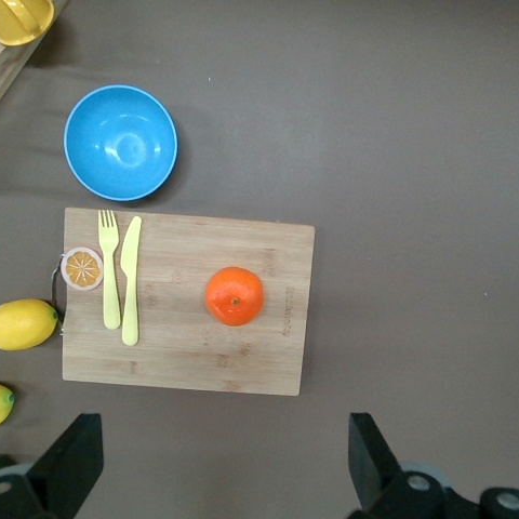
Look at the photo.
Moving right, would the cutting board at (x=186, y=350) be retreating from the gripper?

no

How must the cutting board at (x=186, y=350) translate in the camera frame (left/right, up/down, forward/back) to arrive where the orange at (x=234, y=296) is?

6.8 cm to the right, then 7.9 cm up, then 6.6 cm back

